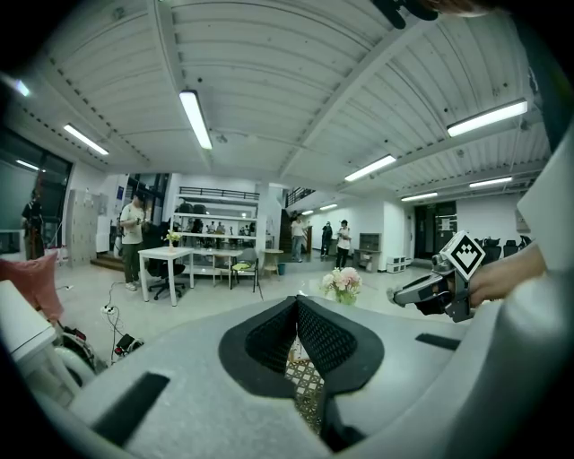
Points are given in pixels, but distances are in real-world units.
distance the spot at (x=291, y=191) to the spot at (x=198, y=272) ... 4.9 m
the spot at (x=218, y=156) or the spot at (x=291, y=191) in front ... the spot at (x=218, y=156)
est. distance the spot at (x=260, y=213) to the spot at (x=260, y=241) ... 0.7 m
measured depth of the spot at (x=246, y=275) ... 3.1 m
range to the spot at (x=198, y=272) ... 2.5 m
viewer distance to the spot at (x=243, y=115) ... 1.6 m
